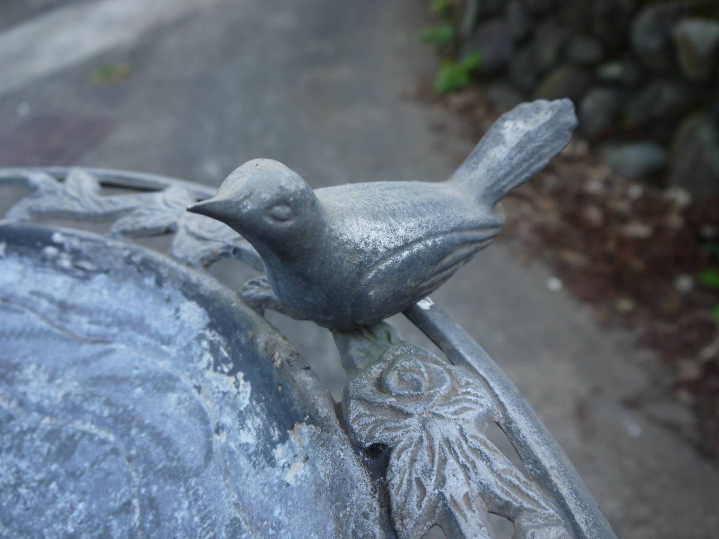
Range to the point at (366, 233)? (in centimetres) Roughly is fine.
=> 26 centimetres or so.
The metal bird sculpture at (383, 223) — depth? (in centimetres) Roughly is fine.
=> 26 centimetres, roughly.
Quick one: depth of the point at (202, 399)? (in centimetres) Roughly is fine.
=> About 29 centimetres.
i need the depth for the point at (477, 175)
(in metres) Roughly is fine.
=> Approximately 0.30 metres.
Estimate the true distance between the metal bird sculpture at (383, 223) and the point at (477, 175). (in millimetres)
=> They're about 52 millimetres apart.
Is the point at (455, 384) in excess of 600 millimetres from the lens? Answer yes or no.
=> no
